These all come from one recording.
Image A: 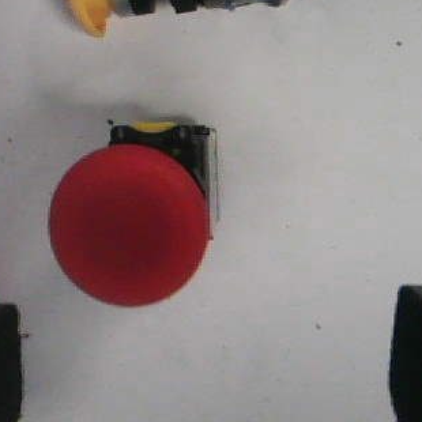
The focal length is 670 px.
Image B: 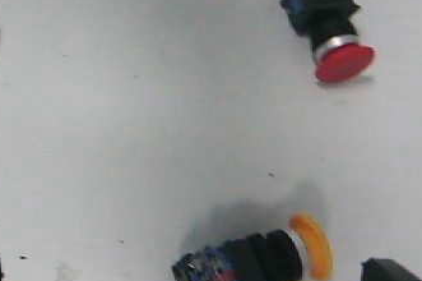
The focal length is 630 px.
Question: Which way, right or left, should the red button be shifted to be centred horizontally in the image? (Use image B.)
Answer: Left.

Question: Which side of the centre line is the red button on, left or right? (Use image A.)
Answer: Left.

